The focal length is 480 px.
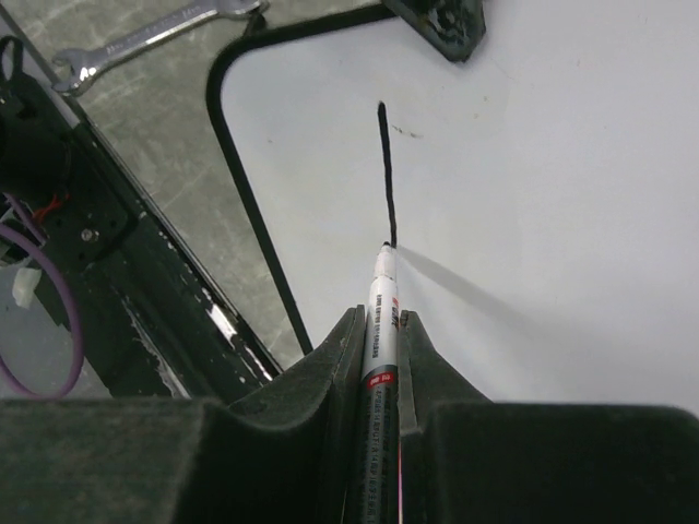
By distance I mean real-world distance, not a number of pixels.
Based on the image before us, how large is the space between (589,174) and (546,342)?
79 mm

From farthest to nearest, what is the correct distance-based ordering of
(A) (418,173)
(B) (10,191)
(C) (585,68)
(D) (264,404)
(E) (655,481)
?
(B) (10,191) → (A) (418,173) → (C) (585,68) → (D) (264,404) → (E) (655,481)

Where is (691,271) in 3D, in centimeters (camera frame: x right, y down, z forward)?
(12.8, 0.4, 16.3)

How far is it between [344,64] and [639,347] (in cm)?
16.2

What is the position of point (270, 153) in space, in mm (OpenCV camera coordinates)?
(-30, -41, 185)

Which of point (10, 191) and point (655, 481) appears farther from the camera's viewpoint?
point (10, 191)

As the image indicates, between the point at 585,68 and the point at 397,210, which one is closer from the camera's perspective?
the point at 585,68

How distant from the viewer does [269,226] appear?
0.657 ft

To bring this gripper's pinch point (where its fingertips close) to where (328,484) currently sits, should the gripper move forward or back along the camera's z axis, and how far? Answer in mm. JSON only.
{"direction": "back", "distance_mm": 81}

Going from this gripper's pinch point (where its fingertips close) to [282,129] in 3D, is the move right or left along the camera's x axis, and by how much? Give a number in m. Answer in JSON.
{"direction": "left", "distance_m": 0.036}

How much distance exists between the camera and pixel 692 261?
0.529 feet

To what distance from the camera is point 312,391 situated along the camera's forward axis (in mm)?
84

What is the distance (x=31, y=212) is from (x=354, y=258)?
37.8cm

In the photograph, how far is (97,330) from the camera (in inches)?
16.51

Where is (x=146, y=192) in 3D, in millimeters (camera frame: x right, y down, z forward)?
(-172, -60, 426)

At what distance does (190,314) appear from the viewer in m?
0.398

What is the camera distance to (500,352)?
0.684ft

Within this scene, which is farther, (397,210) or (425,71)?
(397,210)

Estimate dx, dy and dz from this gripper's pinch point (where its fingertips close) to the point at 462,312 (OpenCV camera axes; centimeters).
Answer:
(3.8, 0.4, 5.3)

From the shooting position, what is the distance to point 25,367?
0.440m

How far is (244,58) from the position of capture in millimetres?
170

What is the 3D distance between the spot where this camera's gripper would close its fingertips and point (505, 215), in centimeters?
7.2

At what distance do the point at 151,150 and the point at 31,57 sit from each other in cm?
17.2

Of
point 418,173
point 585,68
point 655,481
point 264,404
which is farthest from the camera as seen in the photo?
point 418,173

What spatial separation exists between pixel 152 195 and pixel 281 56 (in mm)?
293

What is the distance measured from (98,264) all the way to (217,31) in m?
0.225

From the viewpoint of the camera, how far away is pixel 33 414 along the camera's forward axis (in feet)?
0.120
